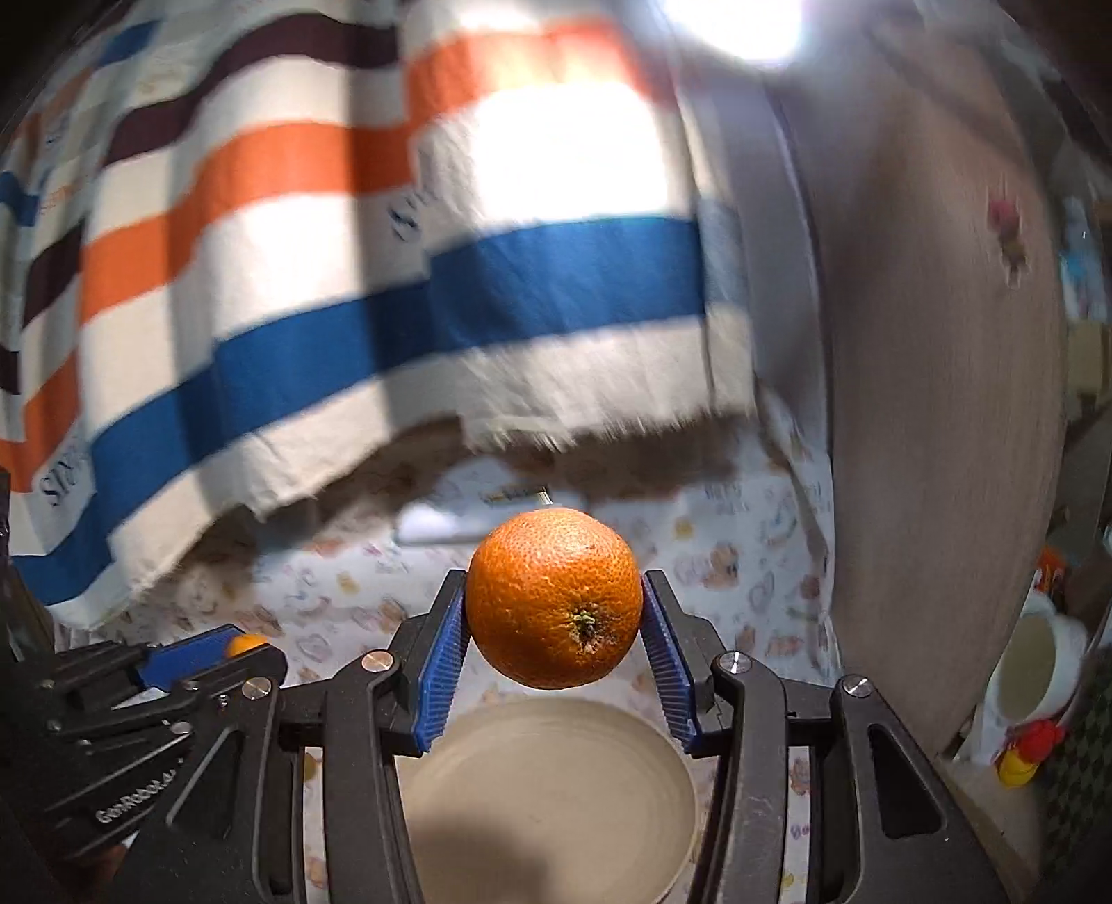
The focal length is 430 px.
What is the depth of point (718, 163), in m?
0.18
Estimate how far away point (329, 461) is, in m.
0.24
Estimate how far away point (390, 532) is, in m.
0.31
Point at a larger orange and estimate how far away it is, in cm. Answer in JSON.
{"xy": [554, 585], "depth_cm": 9.6}
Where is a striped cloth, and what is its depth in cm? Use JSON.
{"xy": [291, 233], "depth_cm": 19.4}
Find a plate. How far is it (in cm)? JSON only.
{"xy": [538, 798], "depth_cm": 21.1}
